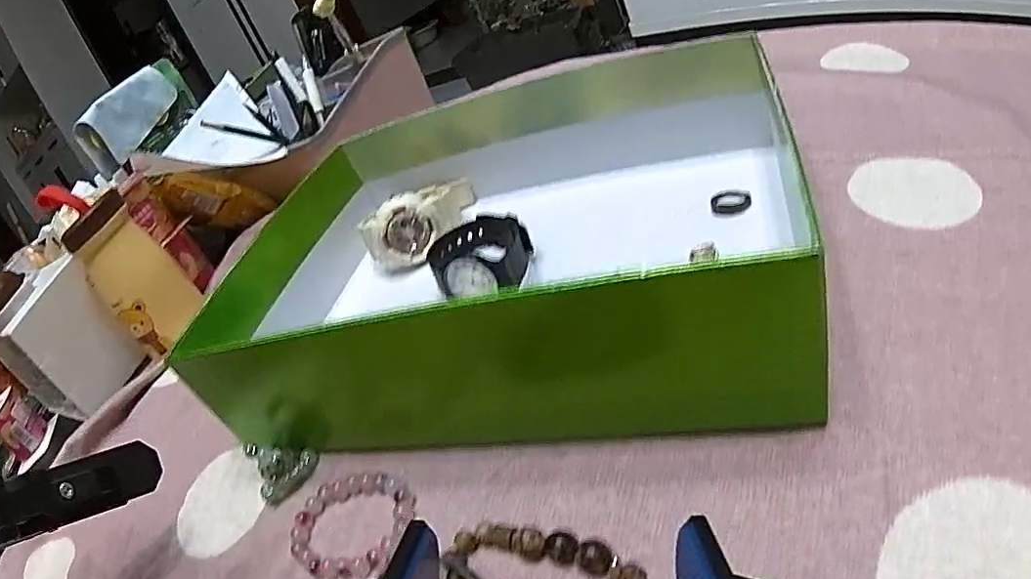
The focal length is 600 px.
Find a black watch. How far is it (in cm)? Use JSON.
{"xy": [458, 264], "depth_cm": 27.7}
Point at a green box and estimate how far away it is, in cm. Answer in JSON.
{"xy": [669, 343], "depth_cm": 17.4}
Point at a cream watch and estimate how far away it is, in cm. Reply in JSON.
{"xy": [404, 228], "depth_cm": 33.8}
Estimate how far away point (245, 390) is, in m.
0.238
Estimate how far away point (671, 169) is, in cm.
33.2
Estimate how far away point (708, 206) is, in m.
0.296
